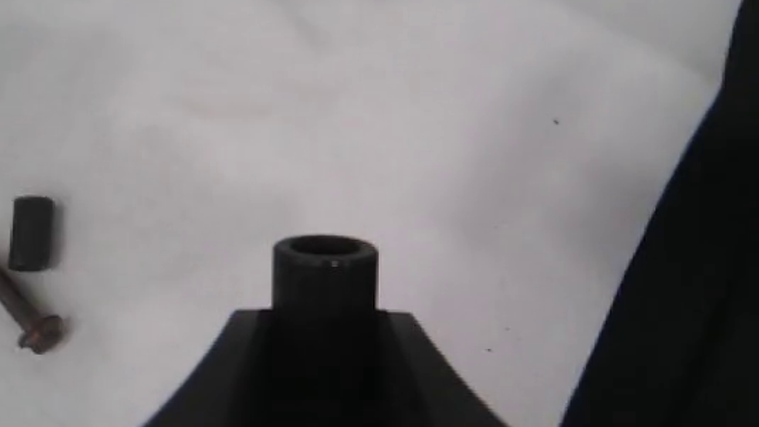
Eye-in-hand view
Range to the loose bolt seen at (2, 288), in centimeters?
31.6
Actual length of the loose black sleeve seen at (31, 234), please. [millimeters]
34
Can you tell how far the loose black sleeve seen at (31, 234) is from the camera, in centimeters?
32.1
